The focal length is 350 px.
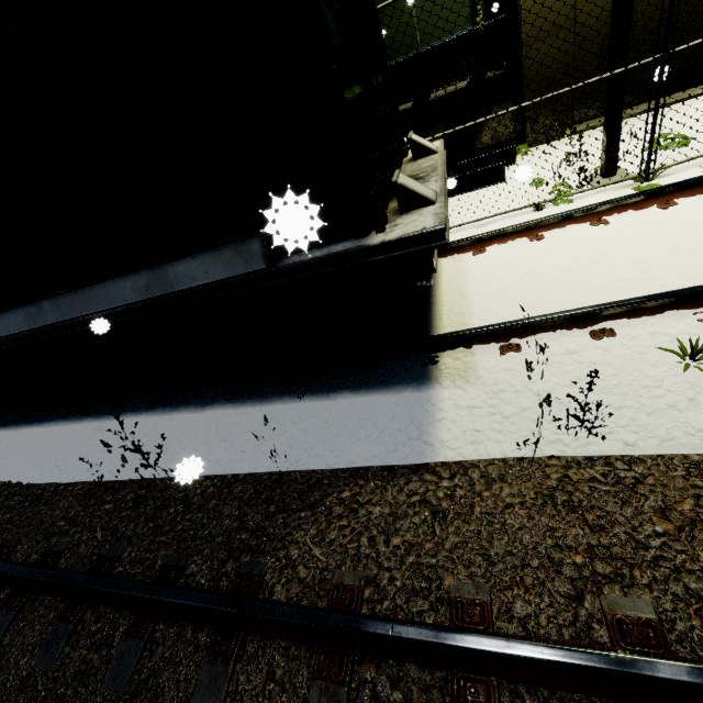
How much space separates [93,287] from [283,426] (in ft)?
7.51

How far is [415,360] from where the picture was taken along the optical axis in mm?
3479

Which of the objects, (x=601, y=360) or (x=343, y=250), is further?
(x=601, y=360)

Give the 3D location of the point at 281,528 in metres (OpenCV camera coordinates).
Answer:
(-0.53, 1.34, 2.65)

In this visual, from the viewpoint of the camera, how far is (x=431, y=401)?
3062 mm

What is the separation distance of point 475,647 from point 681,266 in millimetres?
3717

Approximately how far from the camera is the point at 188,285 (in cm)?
302

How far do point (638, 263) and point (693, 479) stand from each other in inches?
93.0

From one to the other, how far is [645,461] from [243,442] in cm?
325

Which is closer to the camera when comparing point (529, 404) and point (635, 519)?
point (635, 519)

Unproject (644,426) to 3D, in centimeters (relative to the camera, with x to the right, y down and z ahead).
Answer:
(197, 51, 237)

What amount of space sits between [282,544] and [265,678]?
2.37 feet

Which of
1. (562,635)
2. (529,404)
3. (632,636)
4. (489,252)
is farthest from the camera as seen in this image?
(489,252)

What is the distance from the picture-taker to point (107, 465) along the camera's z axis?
159 inches

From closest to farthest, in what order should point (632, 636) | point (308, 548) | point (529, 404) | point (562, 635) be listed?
point (632, 636) → point (562, 635) → point (308, 548) → point (529, 404)

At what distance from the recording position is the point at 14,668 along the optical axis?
2492 mm

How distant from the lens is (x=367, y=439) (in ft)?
10.0

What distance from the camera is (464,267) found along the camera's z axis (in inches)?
181

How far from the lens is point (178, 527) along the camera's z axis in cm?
298

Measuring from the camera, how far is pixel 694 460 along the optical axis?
218 centimetres

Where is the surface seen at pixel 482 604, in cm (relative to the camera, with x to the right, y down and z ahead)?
(68, 132, 183)

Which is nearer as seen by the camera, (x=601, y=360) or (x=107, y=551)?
(x=601, y=360)

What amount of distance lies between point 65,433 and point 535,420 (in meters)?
5.71
